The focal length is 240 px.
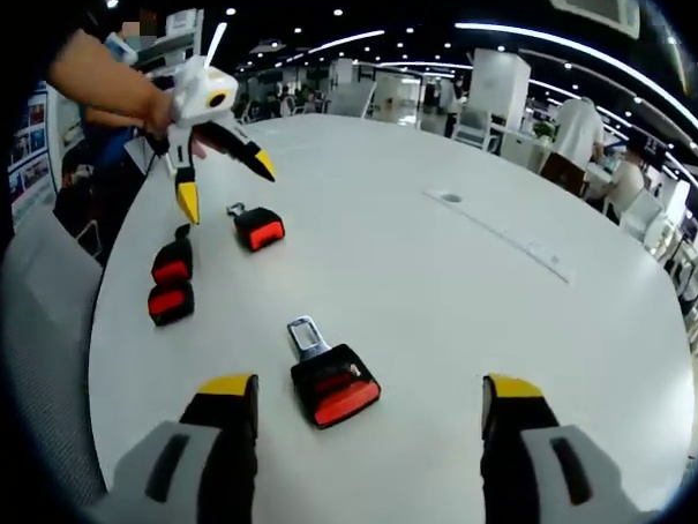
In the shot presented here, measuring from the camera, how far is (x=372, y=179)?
46.9 cm

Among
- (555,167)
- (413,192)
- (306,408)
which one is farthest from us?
(555,167)

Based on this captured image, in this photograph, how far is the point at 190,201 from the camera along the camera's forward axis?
0.728 ft

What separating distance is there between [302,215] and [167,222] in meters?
0.276

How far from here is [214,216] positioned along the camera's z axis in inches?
14.41

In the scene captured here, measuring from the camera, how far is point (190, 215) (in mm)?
223

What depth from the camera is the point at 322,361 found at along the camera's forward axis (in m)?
0.156

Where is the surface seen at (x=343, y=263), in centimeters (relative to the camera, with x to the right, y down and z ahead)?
(-0.6, 0.2, 27.0)

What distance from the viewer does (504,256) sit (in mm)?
284

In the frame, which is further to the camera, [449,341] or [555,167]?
[555,167]

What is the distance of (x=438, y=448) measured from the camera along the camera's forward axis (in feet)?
0.400

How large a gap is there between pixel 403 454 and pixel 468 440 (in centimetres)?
4.9

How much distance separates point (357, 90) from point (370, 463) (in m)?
1.806

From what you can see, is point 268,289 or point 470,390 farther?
point 268,289

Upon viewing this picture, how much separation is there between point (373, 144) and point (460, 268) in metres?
0.613

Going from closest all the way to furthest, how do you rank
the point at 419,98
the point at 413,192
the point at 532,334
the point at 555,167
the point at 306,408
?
1. the point at 306,408
2. the point at 532,334
3. the point at 413,192
4. the point at 555,167
5. the point at 419,98

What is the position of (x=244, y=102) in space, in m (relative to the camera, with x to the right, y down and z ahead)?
(-2.466, -3.721, 4.403)

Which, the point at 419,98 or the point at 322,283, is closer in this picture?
the point at 322,283

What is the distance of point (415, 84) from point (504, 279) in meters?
6.588

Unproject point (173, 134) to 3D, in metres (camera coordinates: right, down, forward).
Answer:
(-0.214, -0.157, 0.210)

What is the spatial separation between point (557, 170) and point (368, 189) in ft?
7.654

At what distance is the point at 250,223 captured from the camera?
0.284 m

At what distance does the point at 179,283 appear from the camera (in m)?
0.208
